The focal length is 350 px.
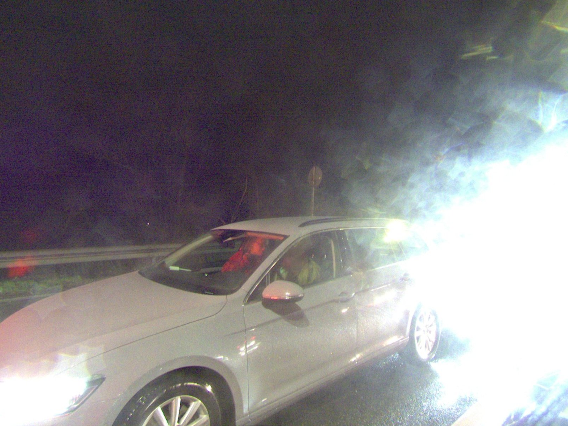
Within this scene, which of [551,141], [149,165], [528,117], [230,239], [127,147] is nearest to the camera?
[230,239]

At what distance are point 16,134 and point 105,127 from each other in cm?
311

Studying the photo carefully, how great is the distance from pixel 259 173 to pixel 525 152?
32.8 meters

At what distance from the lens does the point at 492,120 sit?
155 ft

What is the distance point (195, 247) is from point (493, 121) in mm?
52041

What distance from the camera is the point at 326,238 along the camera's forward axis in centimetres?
309

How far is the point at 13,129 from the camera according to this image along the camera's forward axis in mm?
12315

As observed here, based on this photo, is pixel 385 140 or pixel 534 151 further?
pixel 534 151

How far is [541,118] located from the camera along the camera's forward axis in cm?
4397

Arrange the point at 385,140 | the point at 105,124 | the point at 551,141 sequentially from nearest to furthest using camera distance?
the point at 105,124 < the point at 385,140 < the point at 551,141

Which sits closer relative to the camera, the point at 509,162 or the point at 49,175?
the point at 49,175

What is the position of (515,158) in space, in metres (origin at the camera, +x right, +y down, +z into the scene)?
(23.41, -5.37, 37.38)

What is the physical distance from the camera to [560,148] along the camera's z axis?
121 feet

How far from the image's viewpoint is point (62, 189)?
1316 cm

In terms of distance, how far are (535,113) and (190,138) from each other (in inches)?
1748

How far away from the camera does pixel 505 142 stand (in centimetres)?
3809

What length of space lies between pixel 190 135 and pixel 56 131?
5514mm

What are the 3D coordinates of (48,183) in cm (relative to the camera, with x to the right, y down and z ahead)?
(-982, -118, 1407)

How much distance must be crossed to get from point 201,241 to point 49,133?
530 inches

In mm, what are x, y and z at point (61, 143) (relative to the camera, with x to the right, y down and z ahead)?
(-9285, -2757, 14075)

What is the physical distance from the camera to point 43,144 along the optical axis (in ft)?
43.9

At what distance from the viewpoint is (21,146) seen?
42.8 ft

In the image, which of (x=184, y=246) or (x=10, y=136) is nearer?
(x=184, y=246)
